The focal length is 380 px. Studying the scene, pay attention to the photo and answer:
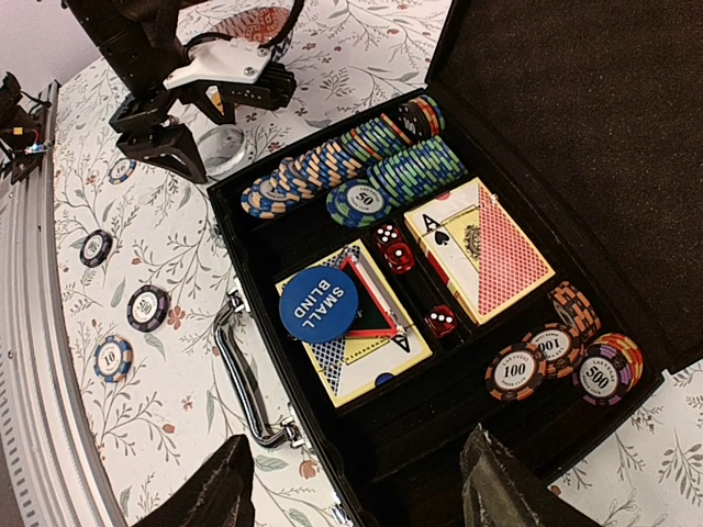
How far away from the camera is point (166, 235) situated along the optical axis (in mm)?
308

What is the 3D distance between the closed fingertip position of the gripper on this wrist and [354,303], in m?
0.125

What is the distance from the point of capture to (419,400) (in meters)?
0.215

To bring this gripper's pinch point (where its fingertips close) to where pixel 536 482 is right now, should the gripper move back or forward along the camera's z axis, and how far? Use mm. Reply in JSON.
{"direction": "back", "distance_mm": 31}

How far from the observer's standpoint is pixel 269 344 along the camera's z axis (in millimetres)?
218

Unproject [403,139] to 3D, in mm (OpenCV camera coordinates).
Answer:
(38, -92, 274)

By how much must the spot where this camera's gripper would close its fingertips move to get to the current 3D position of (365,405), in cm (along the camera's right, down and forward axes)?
(0.5, 3.3, 11.6)

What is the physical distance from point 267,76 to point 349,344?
0.190 meters

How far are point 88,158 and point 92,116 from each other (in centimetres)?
10.3

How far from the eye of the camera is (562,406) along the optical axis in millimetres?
198

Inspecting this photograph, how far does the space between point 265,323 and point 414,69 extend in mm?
304

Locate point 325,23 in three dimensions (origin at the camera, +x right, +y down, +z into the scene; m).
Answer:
(-0.037, -0.318, 0.432)

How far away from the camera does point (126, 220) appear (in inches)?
12.83

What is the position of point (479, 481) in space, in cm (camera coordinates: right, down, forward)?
(3.2, 5.6, 8.0)

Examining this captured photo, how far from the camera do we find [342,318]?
0.696 ft

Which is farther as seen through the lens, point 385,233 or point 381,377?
point 385,233

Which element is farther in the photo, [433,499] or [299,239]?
[299,239]

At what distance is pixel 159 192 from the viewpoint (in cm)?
33.4

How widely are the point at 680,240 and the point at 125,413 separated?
0.400 m

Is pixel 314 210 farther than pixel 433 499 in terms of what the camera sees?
Yes

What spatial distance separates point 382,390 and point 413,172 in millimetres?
144

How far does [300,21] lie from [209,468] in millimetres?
537

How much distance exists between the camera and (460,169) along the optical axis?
0.846 ft

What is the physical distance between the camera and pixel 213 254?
0.292m

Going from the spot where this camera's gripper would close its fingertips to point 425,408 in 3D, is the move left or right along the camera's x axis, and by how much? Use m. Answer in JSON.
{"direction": "right", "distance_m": 0.042}
